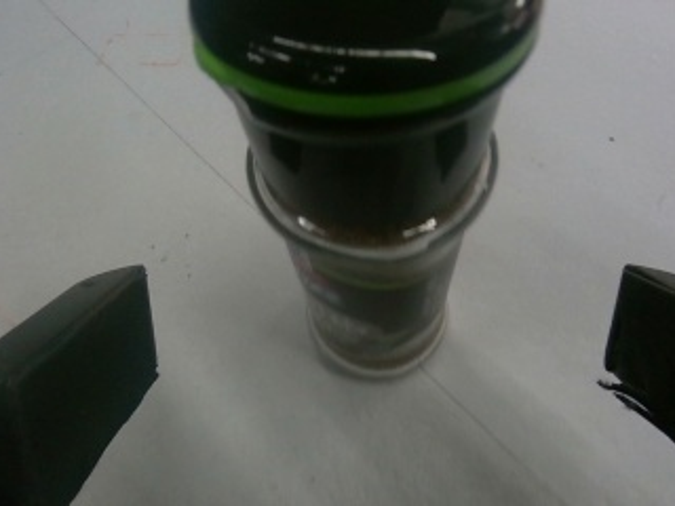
Question: I wonder if point (555, 45) is further away from the camera than point (595, 458). Write 1 for yes and 0 for no.
Answer: 1

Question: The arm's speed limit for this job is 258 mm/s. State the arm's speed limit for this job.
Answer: 258 mm/s

Question: Quick one: depth of the point near (370, 211)?
Answer: 6.5 centimeters

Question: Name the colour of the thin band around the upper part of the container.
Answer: green

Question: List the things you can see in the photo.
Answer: dark container, clear cup, gripper fingers, pale surface

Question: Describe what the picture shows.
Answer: A dark container with a green band stands in or on a clear cup-like holder on a pale surface, between two black gripper fingers.

